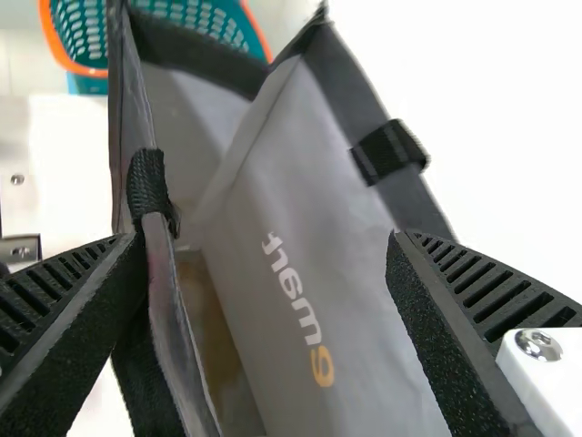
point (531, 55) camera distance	43.4 centimetres
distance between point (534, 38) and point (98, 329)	54.3 centimetres
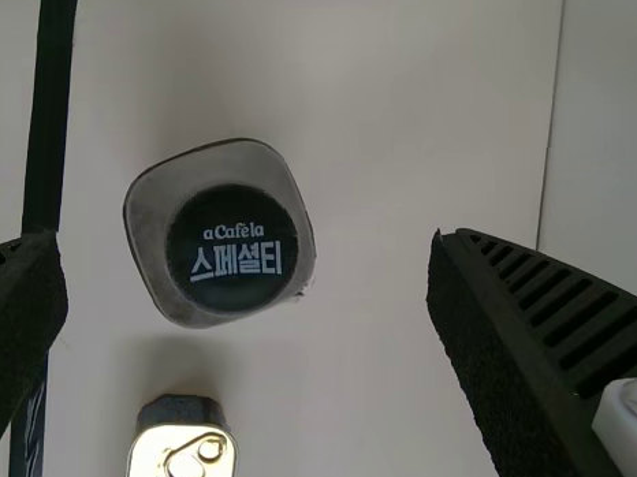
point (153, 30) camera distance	29.4 centimetres
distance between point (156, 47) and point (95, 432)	22.5 centimetres
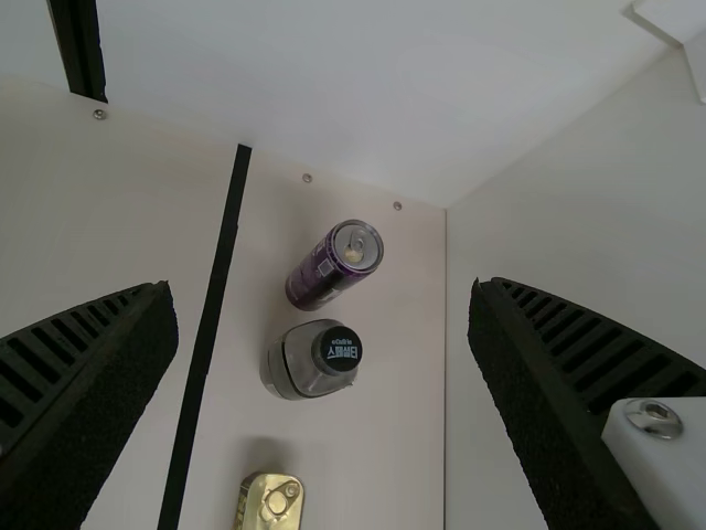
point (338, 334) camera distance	35.7 centimetres
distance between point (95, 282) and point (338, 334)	26.9 centimetres
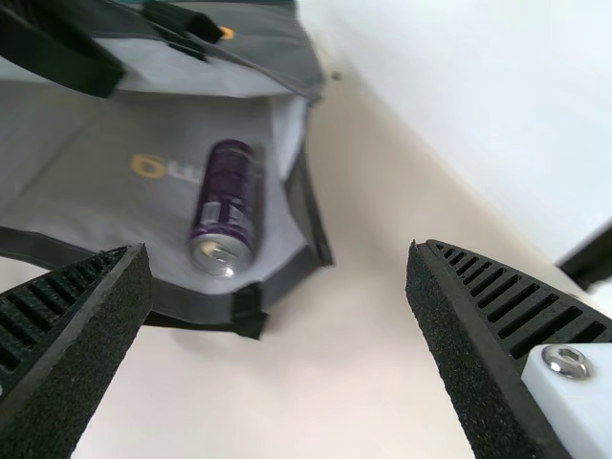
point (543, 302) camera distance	8.0 centimetres
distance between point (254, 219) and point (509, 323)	30.4 centimetres
